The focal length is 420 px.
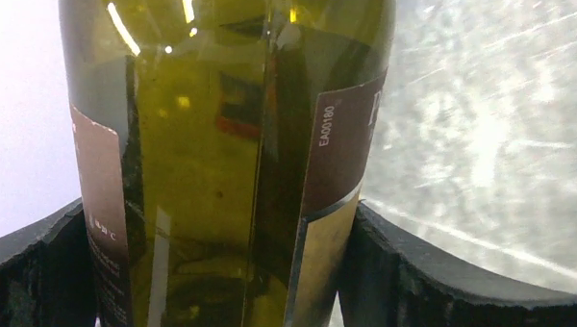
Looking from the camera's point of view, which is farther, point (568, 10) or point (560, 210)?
point (568, 10)

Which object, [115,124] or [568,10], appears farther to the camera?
[568,10]

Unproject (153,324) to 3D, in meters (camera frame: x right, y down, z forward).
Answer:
(-0.031, 0.036, 0.092)

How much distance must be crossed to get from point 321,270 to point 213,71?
0.054 m

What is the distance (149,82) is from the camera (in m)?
0.068

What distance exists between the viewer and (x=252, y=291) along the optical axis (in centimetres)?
8.8

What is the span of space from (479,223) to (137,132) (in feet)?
0.950

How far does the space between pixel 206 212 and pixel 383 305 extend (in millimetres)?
47

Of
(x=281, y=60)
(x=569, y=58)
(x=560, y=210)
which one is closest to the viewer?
(x=281, y=60)

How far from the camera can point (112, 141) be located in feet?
0.242

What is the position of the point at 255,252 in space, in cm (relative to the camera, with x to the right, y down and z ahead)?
(-0.7, 1.8, 8.4)

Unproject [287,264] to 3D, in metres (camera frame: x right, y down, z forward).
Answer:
(-0.001, 0.021, 0.089)

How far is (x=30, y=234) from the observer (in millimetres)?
94

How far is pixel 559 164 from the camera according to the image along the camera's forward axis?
0.943 feet

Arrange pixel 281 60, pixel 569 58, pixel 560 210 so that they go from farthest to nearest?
pixel 569 58 → pixel 560 210 → pixel 281 60

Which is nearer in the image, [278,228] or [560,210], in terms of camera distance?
[278,228]

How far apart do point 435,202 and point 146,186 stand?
294 millimetres

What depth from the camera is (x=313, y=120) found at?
0.249 ft

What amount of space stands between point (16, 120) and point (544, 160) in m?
0.621

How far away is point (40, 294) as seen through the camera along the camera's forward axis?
0.081m

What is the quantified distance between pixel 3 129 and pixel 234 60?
0.615 meters

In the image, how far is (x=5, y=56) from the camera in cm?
55.2

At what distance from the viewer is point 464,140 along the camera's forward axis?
33.3cm
